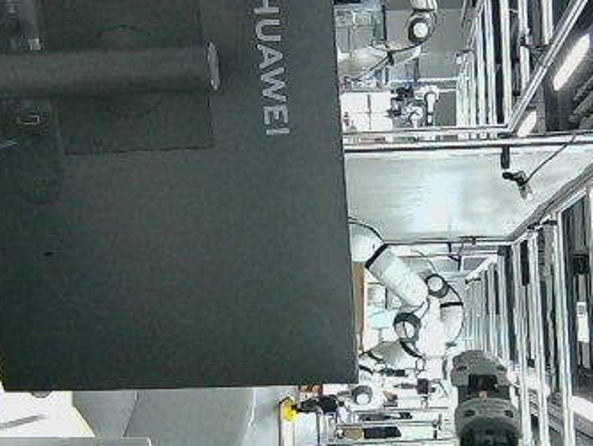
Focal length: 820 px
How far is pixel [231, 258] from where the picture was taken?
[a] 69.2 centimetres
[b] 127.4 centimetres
[a] 69.2 centimetres
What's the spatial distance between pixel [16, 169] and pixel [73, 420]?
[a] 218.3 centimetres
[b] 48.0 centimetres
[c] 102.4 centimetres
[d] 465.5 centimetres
[b] 48.0 centimetres
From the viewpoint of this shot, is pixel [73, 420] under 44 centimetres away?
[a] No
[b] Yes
[a] No
